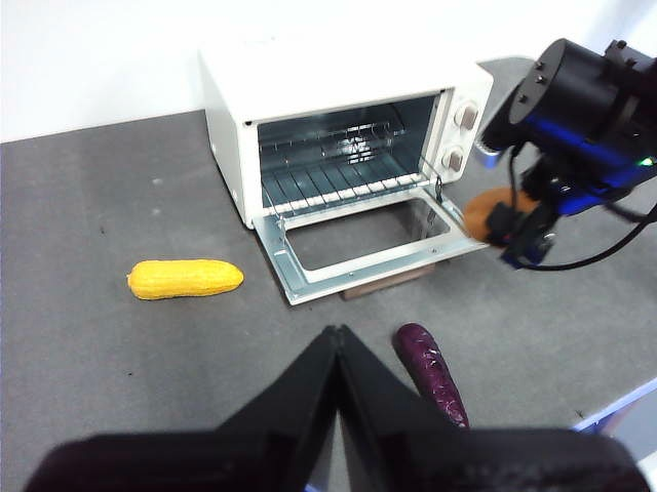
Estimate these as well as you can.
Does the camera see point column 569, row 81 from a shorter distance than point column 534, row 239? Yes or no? Yes.
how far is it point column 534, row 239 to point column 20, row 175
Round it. Around 75 cm.
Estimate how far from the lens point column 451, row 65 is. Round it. Around 64 cm.
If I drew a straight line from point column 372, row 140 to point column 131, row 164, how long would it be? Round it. Around 40 cm.
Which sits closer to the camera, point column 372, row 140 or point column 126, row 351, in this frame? Point column 126, row 351.
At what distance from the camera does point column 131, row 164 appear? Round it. Around 77 cm.
